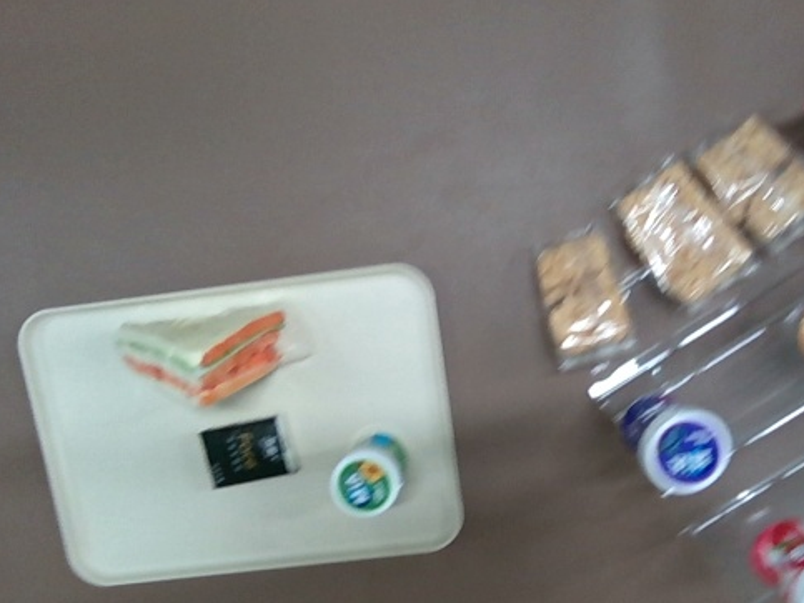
Width across the cream tray, please. Use mm.
269 millimetres

How long is the cream tray, as best you can tell, in mm?
389 millimetres

At what distance from the camera does the green gum appear, in mm?
521 millimetres

What is the distance between the camera and the cream tray, in mm?
610 millimetres

